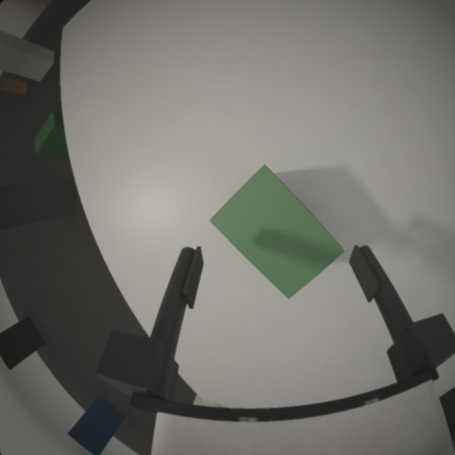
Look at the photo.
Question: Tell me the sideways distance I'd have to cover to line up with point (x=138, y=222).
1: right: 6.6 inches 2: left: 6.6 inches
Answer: 2

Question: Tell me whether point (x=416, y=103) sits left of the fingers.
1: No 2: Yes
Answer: 1

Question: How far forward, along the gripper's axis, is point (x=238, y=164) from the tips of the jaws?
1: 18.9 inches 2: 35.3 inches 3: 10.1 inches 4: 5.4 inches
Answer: 4

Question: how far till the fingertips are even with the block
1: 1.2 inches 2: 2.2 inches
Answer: 1

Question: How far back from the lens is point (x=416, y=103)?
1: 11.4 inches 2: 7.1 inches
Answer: 2

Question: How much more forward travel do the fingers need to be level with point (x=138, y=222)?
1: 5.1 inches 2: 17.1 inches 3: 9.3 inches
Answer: 1

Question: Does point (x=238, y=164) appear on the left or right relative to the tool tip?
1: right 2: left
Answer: 2

